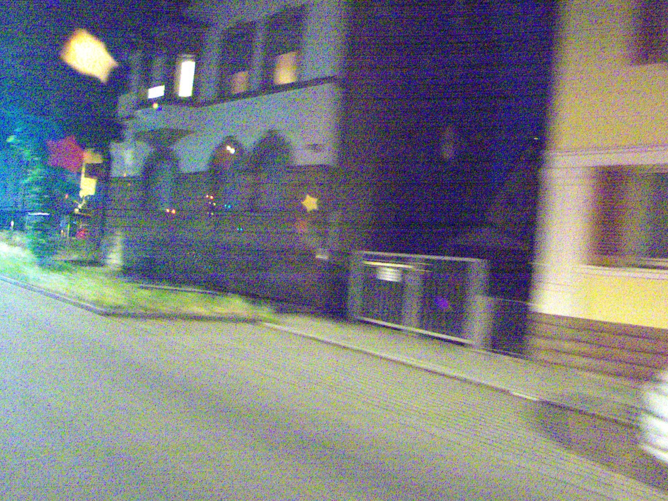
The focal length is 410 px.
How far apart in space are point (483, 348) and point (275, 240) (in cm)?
550

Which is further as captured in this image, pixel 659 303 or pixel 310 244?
pixel 310 244

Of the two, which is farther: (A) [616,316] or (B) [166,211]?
(B) [166,211]

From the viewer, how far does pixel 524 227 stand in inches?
1178

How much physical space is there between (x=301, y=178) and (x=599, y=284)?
6.57 meters

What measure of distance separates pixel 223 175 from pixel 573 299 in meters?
9.25

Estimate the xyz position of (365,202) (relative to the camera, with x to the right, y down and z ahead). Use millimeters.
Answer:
(880, -1271, 11270)

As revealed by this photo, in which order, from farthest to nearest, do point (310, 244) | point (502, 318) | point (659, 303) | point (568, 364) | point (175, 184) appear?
point (175, 184) > point (310, 244) > point (502, 318) > point (568, 364) > point (659, 303)

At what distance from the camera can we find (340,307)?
405 inches

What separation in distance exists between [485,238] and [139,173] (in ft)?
37.4

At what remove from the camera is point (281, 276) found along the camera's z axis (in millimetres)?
10034

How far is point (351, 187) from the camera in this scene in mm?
10639

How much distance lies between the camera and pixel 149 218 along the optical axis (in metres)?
13.3

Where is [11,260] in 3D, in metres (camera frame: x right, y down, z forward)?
(-9.09, 0.29, 12.20)

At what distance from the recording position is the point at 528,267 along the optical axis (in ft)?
39.2

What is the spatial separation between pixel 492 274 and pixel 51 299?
11211 mm

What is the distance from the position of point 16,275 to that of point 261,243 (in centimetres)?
558

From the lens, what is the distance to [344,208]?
34.1ft

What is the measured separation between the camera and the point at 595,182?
651cm

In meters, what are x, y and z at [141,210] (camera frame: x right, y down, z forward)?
(-6.18, -1.23, 13.68)

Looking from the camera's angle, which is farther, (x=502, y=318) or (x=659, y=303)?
(x=502, y=318)

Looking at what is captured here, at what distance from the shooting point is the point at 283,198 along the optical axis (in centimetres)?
1051

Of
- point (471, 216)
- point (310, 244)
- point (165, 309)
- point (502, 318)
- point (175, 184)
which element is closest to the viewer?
point (165, 309)
